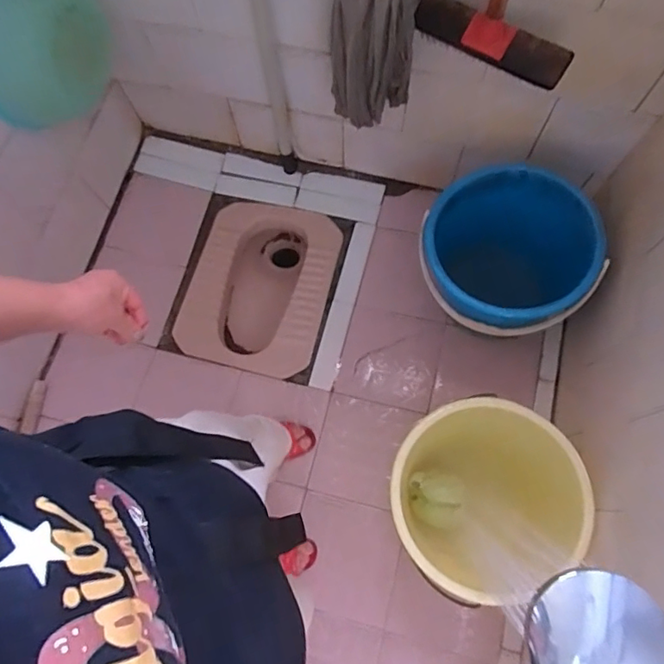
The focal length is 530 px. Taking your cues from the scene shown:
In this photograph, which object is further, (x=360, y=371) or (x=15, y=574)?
(x=360, y=371)

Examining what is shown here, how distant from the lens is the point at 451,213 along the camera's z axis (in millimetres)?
1272

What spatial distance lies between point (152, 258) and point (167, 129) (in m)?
0.426

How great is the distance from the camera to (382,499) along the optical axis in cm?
122.6

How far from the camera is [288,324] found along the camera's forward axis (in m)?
1.401

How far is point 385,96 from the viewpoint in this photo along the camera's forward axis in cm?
103.2

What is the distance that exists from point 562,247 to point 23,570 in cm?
130.8

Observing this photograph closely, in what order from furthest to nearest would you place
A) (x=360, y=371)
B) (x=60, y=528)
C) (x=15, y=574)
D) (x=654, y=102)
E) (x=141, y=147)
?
(x=141, y=147), (x=360, y=371), (x=654, y=102), (x=60, y=528), (x=15, y=574)

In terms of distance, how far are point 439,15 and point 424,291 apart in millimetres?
632

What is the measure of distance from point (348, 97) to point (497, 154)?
1.435 ft

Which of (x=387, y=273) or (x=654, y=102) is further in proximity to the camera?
(x=387, y=273)

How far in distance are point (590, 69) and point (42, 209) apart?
1.188m

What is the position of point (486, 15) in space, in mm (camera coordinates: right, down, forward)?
(251, -512, 857)

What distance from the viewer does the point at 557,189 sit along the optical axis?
1.150 m

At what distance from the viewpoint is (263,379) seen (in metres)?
1.362

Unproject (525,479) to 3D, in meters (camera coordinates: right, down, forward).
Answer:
(0.338, 0.258, 0.924)

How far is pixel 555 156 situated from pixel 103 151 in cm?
110.3

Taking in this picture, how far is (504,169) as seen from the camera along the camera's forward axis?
3.713 ft

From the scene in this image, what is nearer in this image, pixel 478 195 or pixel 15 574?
pixel 15 574

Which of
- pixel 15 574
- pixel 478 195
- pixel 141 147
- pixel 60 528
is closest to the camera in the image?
pixel 15 574

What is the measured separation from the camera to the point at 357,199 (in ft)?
4.896

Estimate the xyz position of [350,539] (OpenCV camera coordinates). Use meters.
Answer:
(0.043, 0.480, 1.225)

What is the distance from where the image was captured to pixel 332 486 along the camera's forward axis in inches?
49.51
